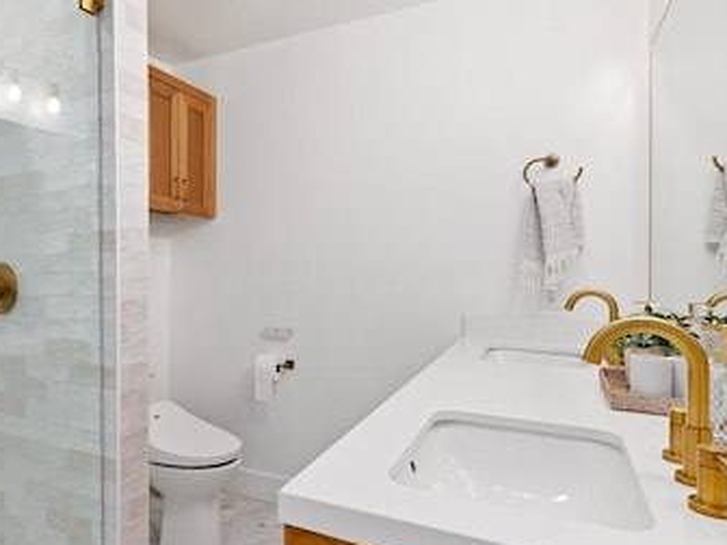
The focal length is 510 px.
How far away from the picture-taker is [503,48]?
2.31m

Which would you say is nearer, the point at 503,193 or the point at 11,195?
the point at 11,195

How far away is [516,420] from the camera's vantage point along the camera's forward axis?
1.09 m

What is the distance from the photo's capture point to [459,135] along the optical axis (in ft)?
7.72

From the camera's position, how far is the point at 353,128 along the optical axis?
2.47 metres

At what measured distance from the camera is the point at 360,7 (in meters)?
2.34

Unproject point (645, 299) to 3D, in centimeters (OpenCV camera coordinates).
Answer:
(97, 10, 217)

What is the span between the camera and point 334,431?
2.48m

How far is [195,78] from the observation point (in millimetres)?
2674

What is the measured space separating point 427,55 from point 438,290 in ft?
3.42

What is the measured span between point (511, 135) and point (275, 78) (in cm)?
114

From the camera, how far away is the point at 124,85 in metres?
1.31

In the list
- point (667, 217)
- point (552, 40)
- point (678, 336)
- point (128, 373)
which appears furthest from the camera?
point (552, 40)

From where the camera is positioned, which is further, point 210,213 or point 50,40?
point 210,213

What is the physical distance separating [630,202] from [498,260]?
49 centimetres

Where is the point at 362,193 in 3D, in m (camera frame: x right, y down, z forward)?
(-0.04, -0.37, 2.46)

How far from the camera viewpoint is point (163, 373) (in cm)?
267

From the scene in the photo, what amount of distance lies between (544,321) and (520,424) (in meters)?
1.18

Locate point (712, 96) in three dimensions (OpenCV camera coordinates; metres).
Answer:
(0.72, -0.39, 1.33)

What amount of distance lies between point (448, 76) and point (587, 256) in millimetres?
932

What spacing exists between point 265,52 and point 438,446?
7.20 ft

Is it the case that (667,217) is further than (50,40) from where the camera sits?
Yes

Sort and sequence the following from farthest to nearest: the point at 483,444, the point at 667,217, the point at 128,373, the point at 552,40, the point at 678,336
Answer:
the point at 552,40
the point at 667,217
the point at 128,373
the point at 483,444
the point at 678,336
